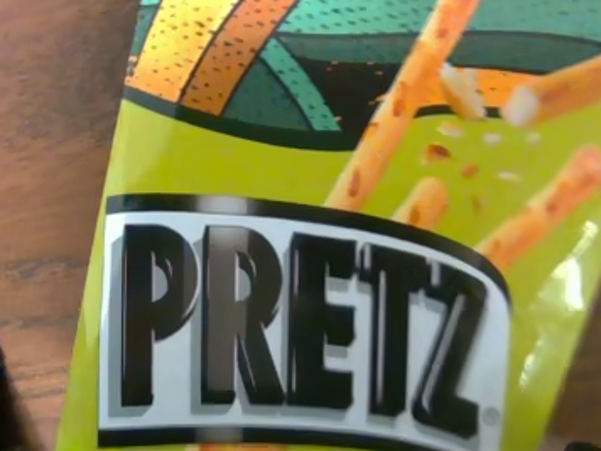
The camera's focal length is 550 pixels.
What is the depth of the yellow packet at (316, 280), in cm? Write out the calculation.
Actual size ≈ 7.4 cm
Opposite edges: (95, 240), (582, 329)
Size in the image = √((582 - 95)² + (329 - 240)²) = 495 px
Depth = focal length · actual size / size in the image = 550 · 7.4 / 495 = 8.2 cm
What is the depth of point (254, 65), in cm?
8.0
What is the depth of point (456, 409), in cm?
7.8
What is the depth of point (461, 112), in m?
0.07
